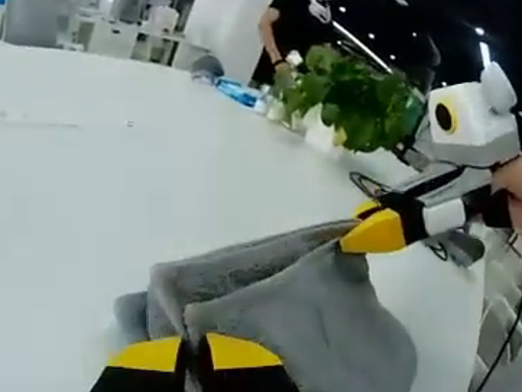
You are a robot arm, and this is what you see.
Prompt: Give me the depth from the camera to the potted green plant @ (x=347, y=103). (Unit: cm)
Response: 70.0 centimetres

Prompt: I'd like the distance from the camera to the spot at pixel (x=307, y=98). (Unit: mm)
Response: 733 millimetres

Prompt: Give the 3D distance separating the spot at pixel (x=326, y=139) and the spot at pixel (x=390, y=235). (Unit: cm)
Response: 61.6 centimetres

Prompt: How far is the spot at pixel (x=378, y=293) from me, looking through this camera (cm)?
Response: 35.3 centimetres

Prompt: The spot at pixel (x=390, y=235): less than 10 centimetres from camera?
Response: no

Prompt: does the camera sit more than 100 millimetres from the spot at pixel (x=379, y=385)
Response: yes

